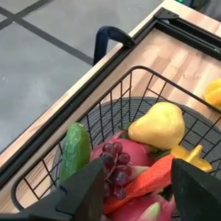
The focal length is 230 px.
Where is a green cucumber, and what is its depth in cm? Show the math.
Pixel: (75, 148)
Edges: (62, 151), (89, 154)
Size in the image = √((89 − 62)² + (154 − 151)²) = 27 px
Real size ≈ 3.6 cm
Depth = focal length × real size / size in the image = 230 × 3.6 / 27 = 30.7 cm
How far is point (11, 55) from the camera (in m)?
1.818
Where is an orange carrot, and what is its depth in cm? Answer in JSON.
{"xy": [140, 182], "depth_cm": 30.6}
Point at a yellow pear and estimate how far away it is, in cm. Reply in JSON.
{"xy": [156, 126], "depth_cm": 36.5}
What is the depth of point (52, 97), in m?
1.652
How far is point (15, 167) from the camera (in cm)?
37.7
